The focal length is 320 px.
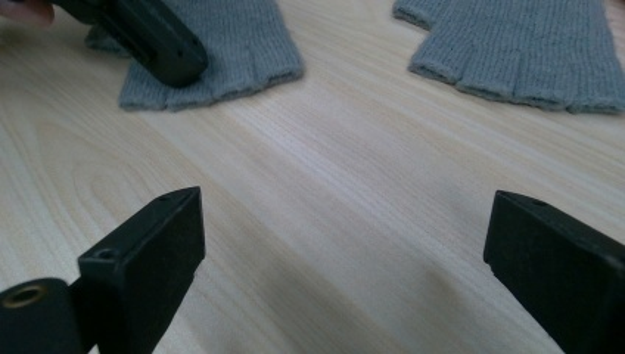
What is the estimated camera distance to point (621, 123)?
14.1cm

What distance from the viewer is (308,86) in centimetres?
16.4

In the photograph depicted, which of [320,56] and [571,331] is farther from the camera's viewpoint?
[320,56]

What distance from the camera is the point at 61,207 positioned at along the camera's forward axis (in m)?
0.142

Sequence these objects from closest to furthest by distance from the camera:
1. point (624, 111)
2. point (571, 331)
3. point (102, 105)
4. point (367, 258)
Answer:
point (571, 331) < point (367, 258) < point (624, 111) < point (102, 105)

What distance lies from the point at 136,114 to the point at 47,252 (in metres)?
0.074

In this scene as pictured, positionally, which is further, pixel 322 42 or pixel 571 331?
pixel 322 42

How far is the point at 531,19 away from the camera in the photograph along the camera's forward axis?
0.547ft

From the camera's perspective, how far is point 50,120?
16.6 cm

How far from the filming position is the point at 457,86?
0.154 m

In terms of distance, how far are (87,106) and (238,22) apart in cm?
9.3

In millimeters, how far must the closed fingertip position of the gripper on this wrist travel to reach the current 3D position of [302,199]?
27

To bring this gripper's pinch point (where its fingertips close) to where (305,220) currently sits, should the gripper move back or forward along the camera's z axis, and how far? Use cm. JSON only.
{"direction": "forward", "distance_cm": 1.9}

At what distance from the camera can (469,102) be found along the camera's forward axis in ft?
0.500

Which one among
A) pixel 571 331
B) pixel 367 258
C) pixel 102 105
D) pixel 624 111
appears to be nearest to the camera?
pixel 571 331

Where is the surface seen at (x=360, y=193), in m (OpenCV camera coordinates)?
(0.021, 0.007, 0.135)

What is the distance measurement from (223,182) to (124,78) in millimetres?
92

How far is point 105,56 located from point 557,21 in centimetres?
24.9

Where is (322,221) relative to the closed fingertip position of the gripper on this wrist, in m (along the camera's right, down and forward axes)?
(-0.005, 0.010, 0.018)

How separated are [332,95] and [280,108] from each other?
1.05 inches

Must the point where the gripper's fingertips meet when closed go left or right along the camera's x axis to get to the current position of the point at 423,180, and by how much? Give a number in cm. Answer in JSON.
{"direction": "right", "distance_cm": 3.9}

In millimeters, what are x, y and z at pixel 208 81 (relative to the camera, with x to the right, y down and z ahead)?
(-52, -49, 162)

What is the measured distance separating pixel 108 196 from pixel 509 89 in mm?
189

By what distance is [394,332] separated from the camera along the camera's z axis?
110mm

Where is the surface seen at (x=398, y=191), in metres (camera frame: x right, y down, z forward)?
(0.037, 0.005, 0.134)

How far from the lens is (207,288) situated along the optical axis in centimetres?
12.2

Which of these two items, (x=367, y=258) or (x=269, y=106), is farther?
(x=269, y=106)
